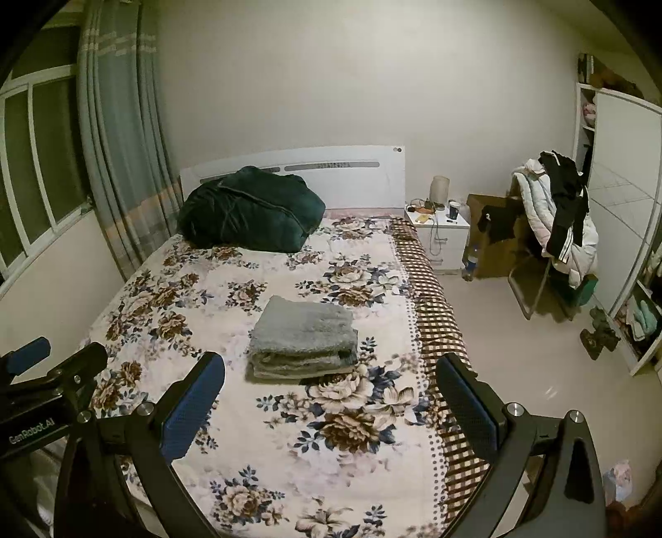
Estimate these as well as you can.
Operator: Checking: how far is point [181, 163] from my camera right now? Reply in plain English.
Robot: It's about 1.8 m away.
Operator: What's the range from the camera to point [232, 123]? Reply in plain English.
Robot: Around 1.6 m.
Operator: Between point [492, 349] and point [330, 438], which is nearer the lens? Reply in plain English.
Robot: Pretty sure it's point [330, 438].
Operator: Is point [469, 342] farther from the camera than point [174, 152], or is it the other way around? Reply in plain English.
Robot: Point [174, 152] is further.
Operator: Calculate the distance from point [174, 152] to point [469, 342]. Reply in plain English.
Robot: Looks like 2.8 m.
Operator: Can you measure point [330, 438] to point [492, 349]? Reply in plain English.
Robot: Estimated: 1.3 m.
